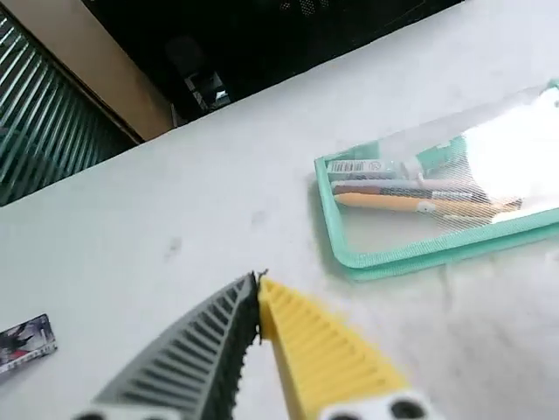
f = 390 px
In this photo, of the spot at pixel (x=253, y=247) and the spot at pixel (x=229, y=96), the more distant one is the spot at pixel (x=229, y=96).
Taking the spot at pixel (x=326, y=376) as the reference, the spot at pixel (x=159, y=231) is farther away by 356 mm.
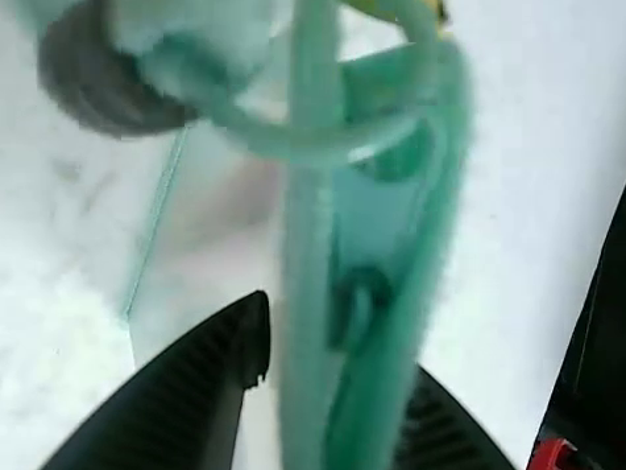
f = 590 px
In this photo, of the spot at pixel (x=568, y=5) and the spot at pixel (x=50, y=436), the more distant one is the spot at pixel (x=568, y=5).
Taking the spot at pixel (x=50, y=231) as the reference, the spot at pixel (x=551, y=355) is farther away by 225 mm.
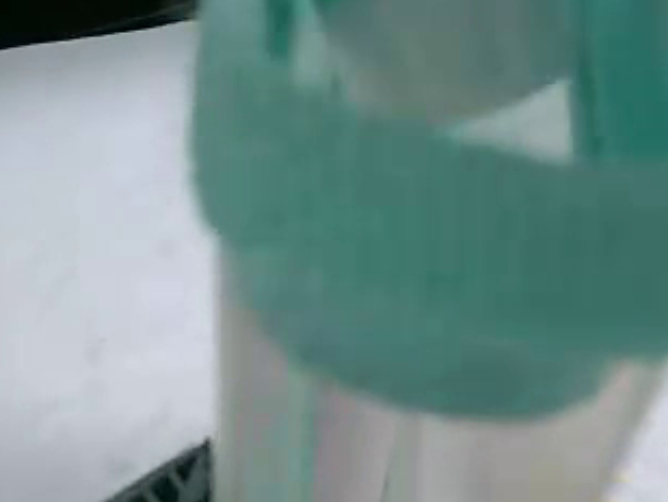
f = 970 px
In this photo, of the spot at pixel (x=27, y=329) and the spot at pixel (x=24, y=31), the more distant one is the spot at pixel (x=24, y=31).
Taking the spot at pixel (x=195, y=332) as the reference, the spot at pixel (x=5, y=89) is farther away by 119 mm.
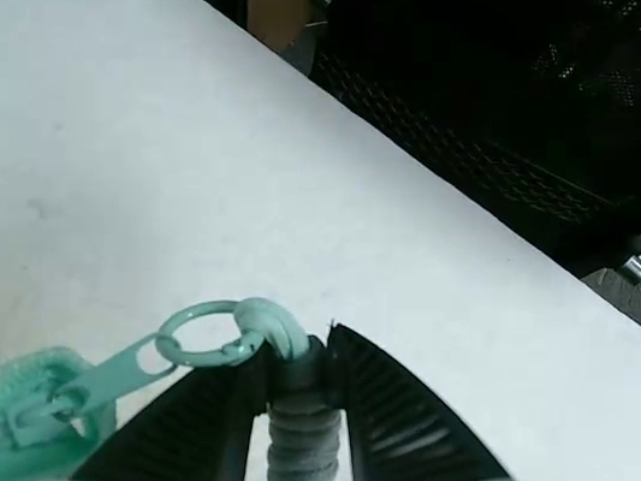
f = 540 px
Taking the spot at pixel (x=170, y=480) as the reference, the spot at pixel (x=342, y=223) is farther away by 325 mm.
